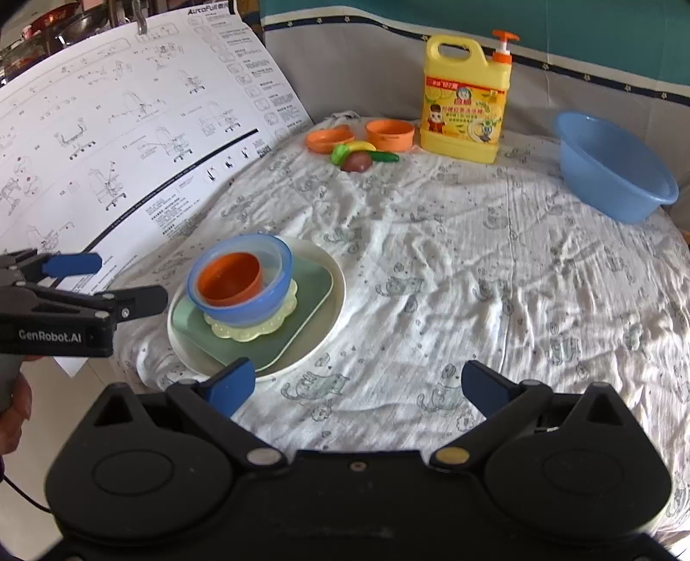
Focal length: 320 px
Could you estimate how far the surface at (x=239, y=345) is from the camera? Answer in inches. Reply in plain English.
=> Approximately 10.7 inches.
Could you estimate how far the surface at (x=331, y=16) is from the camera? Answer in inches. Reply in plain English.
=> Approximately 22.0 inches.
Could you estimate how far the surface at (x=396, y=65) is from the camera? Answer in inches. Reply in plain English.
=> Approximately 23.3 inches.
Could you estimate how far the surface at (x=194, y=162) is from the camera? Answer in inches. Reply in plain English.
=> Approximately 19.4 inches.
Could you estimate how far the surface at (x=213, y=339) is from the camera? Answer in inches. Reply in plain English.
=> Approximately 10.9 inches.
